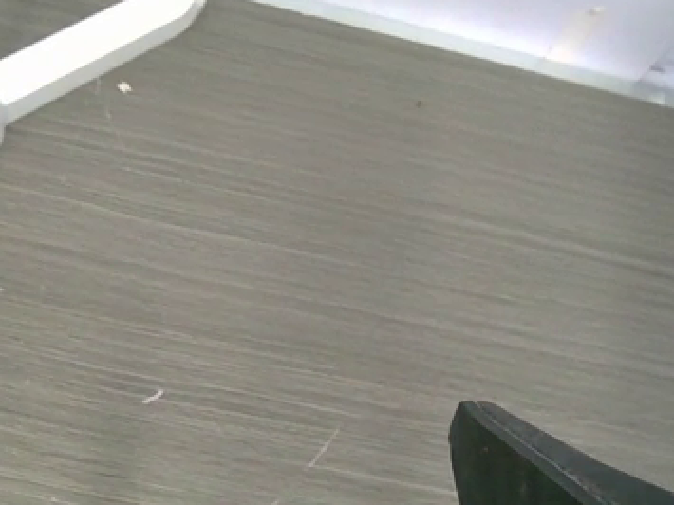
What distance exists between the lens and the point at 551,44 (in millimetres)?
644

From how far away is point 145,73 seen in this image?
527 mm

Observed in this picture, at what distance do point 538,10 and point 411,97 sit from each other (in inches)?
4.87

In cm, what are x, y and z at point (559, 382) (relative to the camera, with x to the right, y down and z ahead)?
(12.5, 7.6, 48.8)

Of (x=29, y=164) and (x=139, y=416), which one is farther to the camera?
(x=29, y=164)

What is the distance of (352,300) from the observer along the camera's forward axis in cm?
47.9

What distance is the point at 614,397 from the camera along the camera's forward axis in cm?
49.3

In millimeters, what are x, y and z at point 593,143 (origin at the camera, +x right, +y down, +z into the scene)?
(173, -73, 602)

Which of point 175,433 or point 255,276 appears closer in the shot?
point 175,433

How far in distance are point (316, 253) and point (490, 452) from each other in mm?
360

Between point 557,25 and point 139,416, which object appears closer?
point 139,416

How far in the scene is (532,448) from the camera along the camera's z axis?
4.67 inches

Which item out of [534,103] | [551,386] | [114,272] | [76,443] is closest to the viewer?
[76,443]

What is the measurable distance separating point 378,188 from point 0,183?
0.229 m

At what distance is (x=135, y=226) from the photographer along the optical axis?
465 millimetres

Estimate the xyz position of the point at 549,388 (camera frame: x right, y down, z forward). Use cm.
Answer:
(11.9, 7.8, 48.4)

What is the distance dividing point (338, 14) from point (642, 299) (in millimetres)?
283

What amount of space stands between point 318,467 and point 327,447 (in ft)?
0.042

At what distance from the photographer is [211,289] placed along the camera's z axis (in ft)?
1.500

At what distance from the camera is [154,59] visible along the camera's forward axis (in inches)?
21.09

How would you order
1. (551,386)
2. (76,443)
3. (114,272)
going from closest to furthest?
1. (76,443)
2. (114,272)
3. (551,386)

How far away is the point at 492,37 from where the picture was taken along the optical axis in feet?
2.081

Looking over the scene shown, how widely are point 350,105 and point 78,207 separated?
7.75 inches
